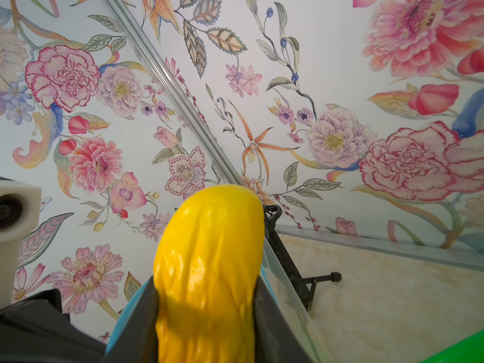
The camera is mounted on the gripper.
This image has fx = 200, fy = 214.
Distance and direction, both horizontal and vertical, from the gripper's aim to the yellow mango seen at (209, 252)? Reply in plain English.
=> 0.2 centimetres left and 3.0 centimetres up, then it's aligned.
